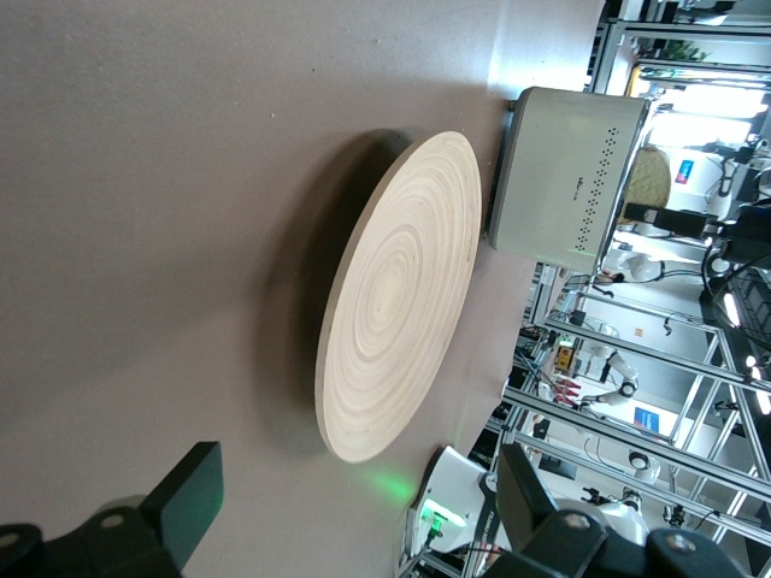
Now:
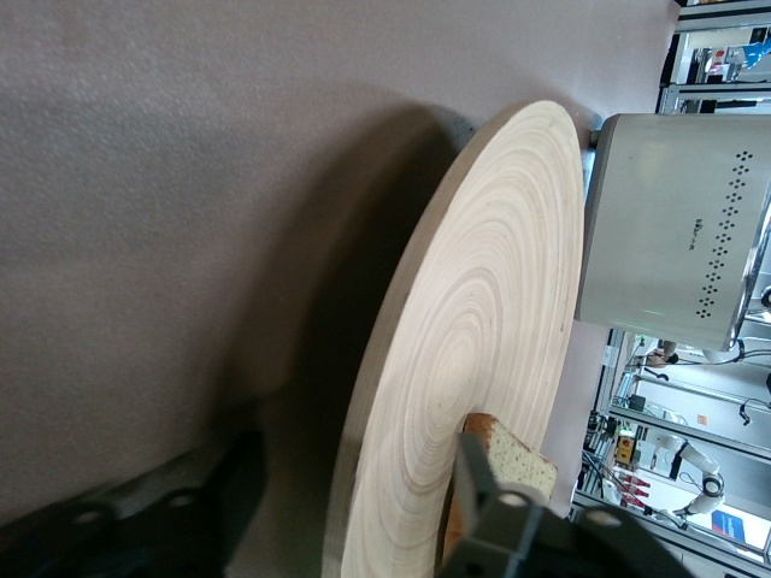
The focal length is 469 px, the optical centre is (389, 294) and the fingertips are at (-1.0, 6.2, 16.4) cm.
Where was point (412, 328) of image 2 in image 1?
[358, 265]
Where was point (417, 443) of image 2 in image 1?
[363, 331]
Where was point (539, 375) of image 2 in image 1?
[451, 290]
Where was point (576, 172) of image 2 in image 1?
[470, 159]
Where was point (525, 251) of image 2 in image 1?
[438, 210]
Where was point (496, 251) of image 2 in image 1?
[416, 213]
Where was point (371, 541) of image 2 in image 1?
[338, 380]
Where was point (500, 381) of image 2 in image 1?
[422, 294]
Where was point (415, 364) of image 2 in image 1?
[361, 285]
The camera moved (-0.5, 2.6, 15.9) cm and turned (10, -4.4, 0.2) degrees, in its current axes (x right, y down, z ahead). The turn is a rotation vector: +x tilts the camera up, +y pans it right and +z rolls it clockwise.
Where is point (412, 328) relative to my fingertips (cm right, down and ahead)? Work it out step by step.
Same point in image 1: (358, 265)
Lens distortion: small
Without the rotation = (358, 265) rotated by (-10, 4.4, -0.2) degrees = (394, 347)
Shift in y = 347 − 328 = 19 px
Pixels from centre = 347 − 294 = 53 px
Depth = (focal length × move down − pixels from centre × move ahead) ÷ shift = (469 × 2.6 − 53 × 15.9) ÷ 19 = (1219.4 − 842.7) ÷ 19 = 376.7 ÷ 19 = 19.8 cm
Right of the camera = (x − centre x) × depth ÷ focal length = (412 − 389) × 19.8 ÷ 469 = 1.0 cm
Down from the camera = (y − centre y) × depth ÷ focal length = (328 − 294) × 19.8 ÷ 469 = 1.4 cm
From the fingertips = (right, down, depth) − fingertips = (1.0, 1.4, 19.8) − (-1.0, 6.2, 16.4) = (2.0, -4.8, 3.4) cm
Between the fingers? no
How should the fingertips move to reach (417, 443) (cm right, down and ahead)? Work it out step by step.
Same point in image 1: (363, 331)
Lens distortion: small
Without the rotation = (363, 331) rotated by (-10, 4.4, -0.2) degrees = (399, 415)
Shift in y = 415 − 443 = -28 px
Pixels from centre = 415 − 294 = 121 px
Depth = (focal length × move down − pixels from centre × move ahead) ÷ shift = (469 × 2.6 − 121 × 15.9) ÷ (-28) = (1219.4 − 1923.9) ÷ (-28) = -704.5 ÷ (-28) = 25.2 cm
Right of the camera = (x − centre x) × depth ÷ focal length = (417 − 389) × 25.2 ÷ 469 = 1.5 cm
Down from the camera = (y − centre y) × depth ÷ focal length = (443 − 294) × 25.2 ÷ 469 = 8.0 cm
From the fingertips = (right, down, depth) − fingertips = (1.5, 8.0, 25.2) − (-1.0, 6.2, 16.4) = (2.5, 1.8, 8.8) cm
Between the fingers? no
